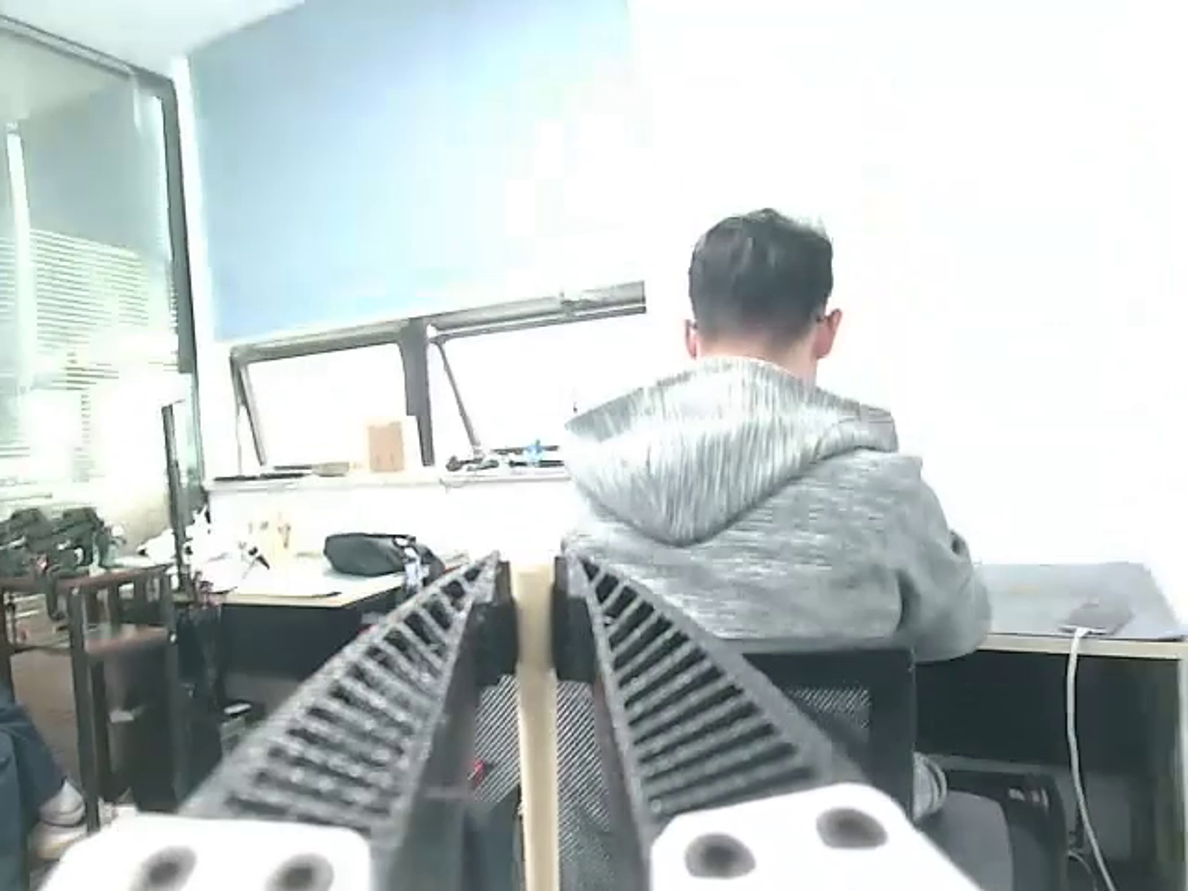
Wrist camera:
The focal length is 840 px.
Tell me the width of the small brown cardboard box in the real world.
0.5ft
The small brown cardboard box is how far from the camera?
8.5ft
